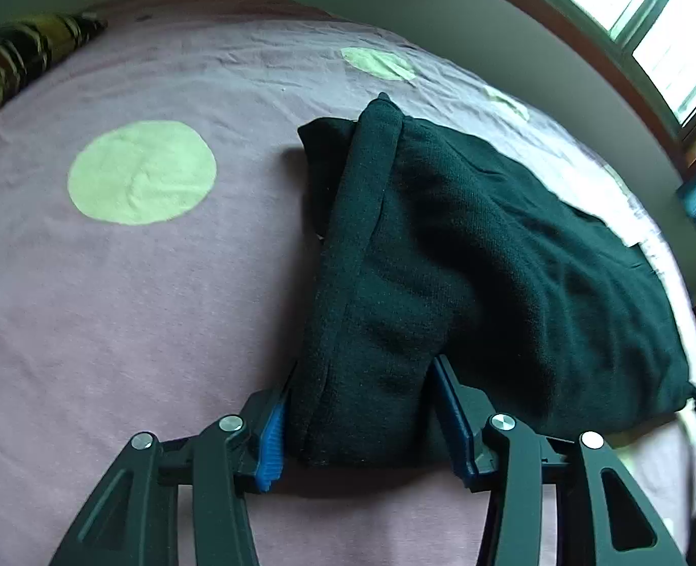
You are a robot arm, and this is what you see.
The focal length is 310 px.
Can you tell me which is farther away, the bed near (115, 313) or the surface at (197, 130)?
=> the surface at (197, 130)
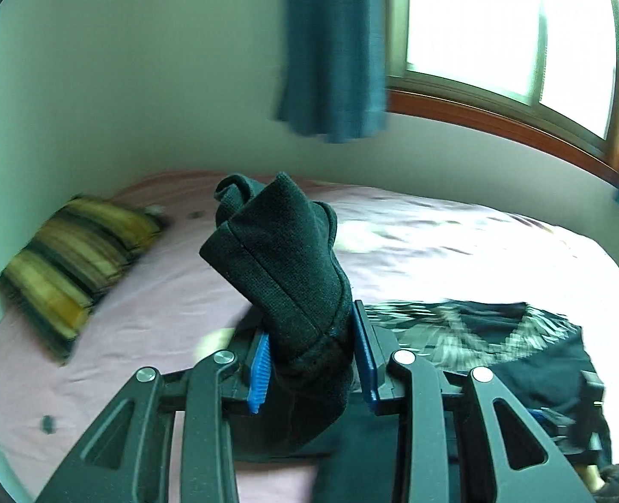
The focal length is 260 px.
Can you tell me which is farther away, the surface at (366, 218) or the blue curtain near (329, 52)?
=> the surface at (366, 218)
